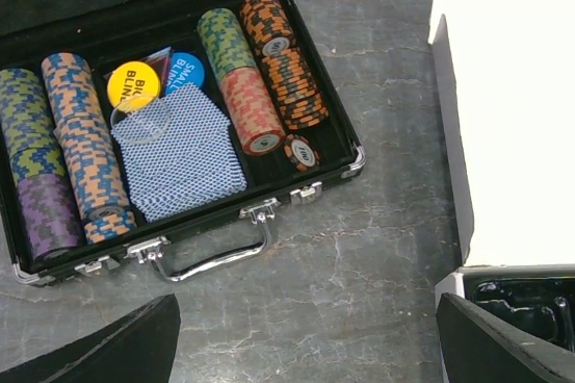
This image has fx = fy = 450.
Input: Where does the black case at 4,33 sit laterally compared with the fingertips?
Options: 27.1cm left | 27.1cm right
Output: 27.1cm left
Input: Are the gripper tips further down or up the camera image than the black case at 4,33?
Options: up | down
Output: down
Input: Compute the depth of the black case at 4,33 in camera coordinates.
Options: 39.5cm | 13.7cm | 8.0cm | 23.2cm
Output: 39.5cm
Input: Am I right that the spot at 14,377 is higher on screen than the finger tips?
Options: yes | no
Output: no
